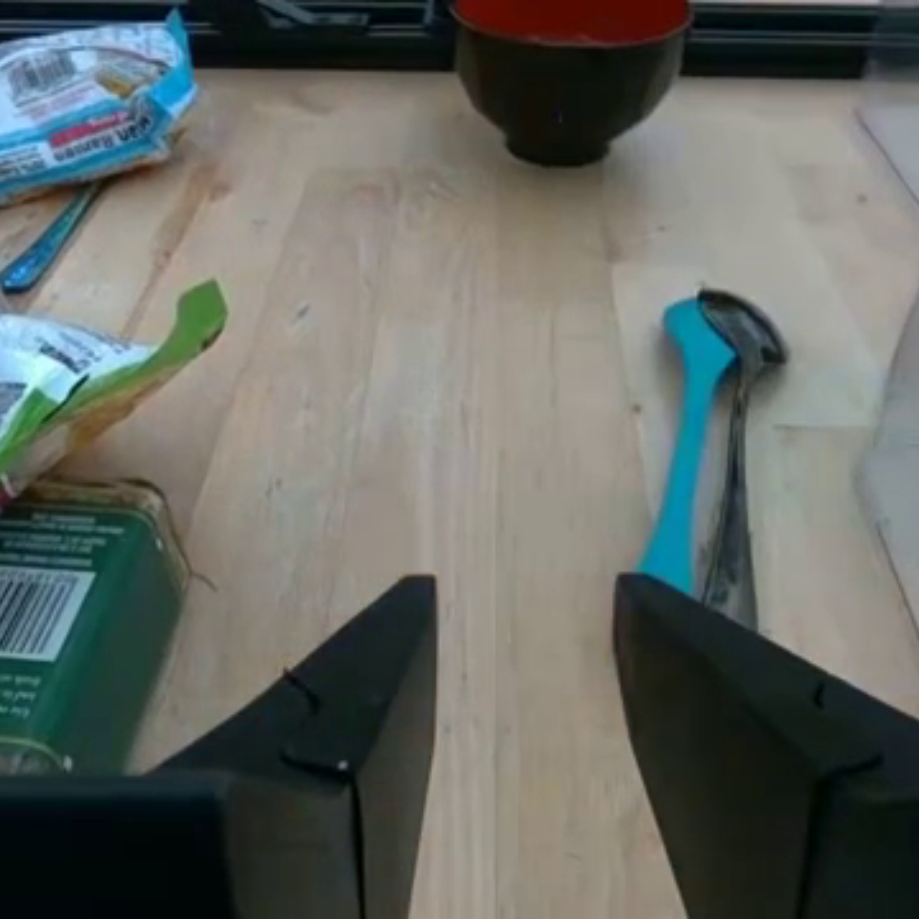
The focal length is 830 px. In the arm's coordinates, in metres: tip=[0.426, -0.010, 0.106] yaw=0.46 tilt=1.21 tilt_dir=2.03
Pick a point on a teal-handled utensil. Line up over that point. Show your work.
Teal-handled utensil: at (708, 356)
Spot straight below the gripper: (496, 909)
Gap right in the picture: about 0.083 m
Gap up in the picture: about 0.176 m
Picture right, in the arm's axes = (cos(yaw), sin(yaw)) = (cos(0.46), sin(0.46)) = (0.896, 0.444)
Picture up, in the arm's axes = (-sin(yaw), cos(yaw)) = (-0.444, 0.896)
Move = gap right * picture right + gap up * picture up = 0.083 * (0.896, 0.444) + 0.176 * (-0.444, 0.896) = (-0.004, 0.195) m
New position = tip + move = (0.426, -0.010) + (-0.004, 0.195) = (0.422, 0.185) m
Length of the move = sqrt((-0.004)^2 + 0.195^2) = 0.195 m
Already lined up (within 0.02 m)? 0.195 >= 0.02, so no
